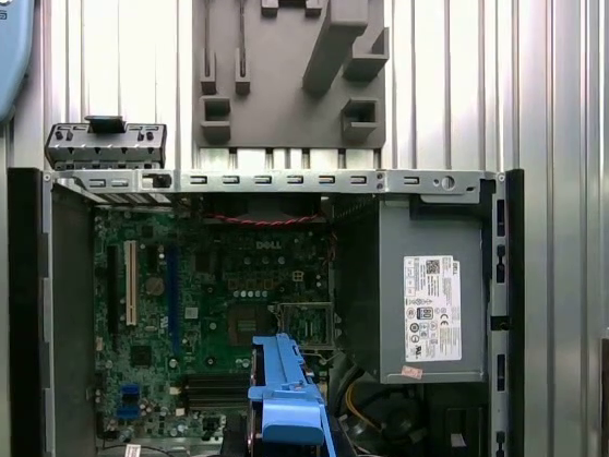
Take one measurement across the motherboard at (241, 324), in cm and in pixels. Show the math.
Actual span ≈ 24.5 cm
Edge pixels: (95, 324), (334, 324)
Span in the image = 334 - 95 = 239 px
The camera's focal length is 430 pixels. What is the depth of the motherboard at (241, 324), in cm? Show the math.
Distance from the camera = focal length × actual span / span in the image = 430 × 24.5 / 239 = 44.1 cm
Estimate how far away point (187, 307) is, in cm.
44.8
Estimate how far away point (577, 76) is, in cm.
48.7
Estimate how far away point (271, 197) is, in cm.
30.8
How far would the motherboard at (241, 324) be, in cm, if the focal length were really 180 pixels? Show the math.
Distance from the camera = focal length × actual span / span in the image = 180 × 24.5 / 239 = 18.5 cm
